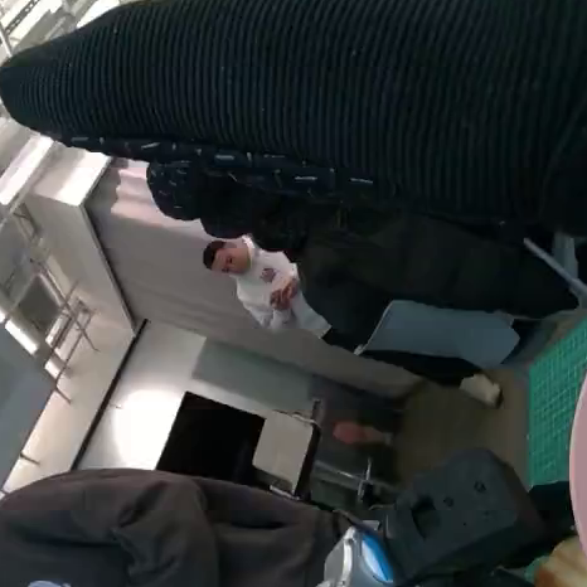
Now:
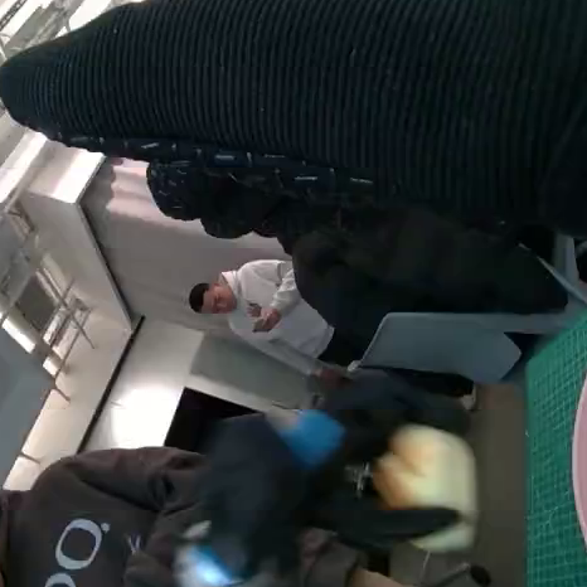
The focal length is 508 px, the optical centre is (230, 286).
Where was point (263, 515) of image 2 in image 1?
moved
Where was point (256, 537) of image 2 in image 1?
moved
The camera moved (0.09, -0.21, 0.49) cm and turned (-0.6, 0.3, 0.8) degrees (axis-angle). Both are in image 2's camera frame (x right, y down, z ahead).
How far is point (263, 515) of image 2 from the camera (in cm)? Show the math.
Same point in image 1: it moved, so can't triangulate
Estimated depth ≈ 25.1 cm
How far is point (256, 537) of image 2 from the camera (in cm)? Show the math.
Same point in image 1: it moved, so can't triangulate
Estimated depth ≈ 24.8 cm
